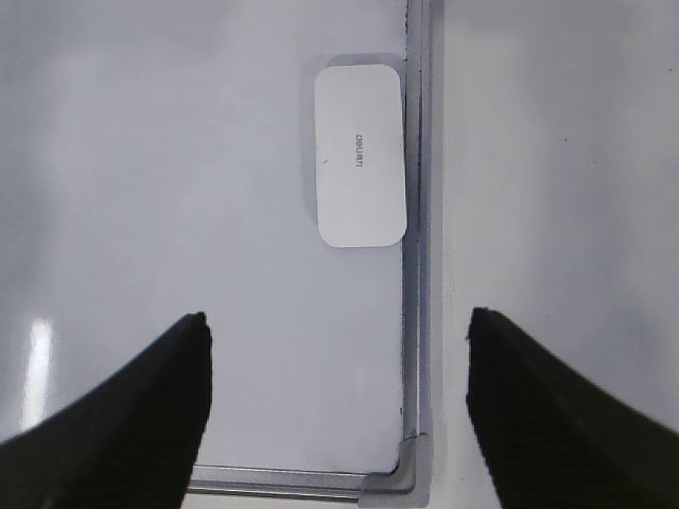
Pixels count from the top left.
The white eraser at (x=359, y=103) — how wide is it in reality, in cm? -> 6.0 centimetres
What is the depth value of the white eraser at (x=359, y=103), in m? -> 0.363 metres
